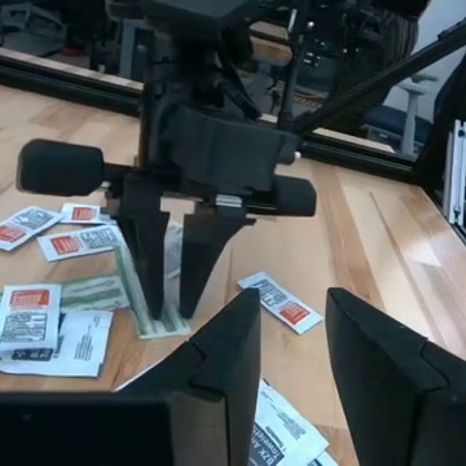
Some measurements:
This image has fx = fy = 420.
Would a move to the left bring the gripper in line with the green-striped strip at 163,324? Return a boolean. true
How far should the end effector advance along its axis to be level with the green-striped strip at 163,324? around 0.139 m
